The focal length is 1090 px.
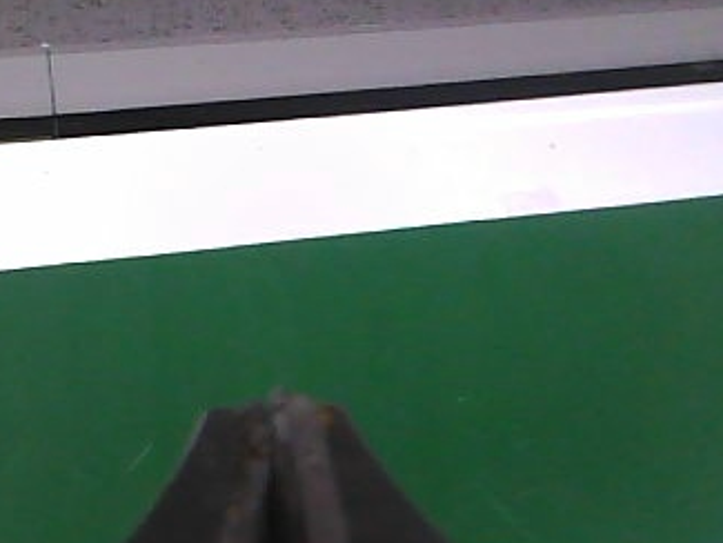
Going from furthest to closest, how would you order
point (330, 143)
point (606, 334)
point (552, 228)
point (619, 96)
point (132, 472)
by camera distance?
point (619, 96)
point (330, 143)
point (552, 228)
point (606, 334)
point (132, 472)

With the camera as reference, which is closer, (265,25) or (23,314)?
(23,314)

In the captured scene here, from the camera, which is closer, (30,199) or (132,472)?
(132,472)

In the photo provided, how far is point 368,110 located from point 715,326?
25.4cm

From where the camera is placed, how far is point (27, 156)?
1.751 ft

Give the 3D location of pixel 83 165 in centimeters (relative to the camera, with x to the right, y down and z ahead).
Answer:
(-13.9, -5.3, 53.3)

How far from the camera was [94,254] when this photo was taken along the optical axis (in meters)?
0.489

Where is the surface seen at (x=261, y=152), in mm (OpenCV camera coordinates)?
(-51, -61, 553)

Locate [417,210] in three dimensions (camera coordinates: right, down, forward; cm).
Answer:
(2.7, -3.0, 53.1)

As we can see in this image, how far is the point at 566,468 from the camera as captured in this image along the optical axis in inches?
13.50

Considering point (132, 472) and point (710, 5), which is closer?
point (132, 472)

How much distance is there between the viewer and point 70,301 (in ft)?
1.228

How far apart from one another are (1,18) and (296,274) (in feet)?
0.685

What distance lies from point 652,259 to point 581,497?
116 mm

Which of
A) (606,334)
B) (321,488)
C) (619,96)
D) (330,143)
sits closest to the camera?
(321,488)

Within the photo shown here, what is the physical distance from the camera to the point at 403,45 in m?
0.569

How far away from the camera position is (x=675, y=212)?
1.432 feet

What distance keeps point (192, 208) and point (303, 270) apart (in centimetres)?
14.0

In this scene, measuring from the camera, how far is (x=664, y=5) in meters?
0.581

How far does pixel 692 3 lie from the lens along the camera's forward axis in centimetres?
58.6

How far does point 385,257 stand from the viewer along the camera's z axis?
40.4 centimetres

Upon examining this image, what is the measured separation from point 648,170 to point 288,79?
0.622 feet

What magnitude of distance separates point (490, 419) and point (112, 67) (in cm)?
28.5
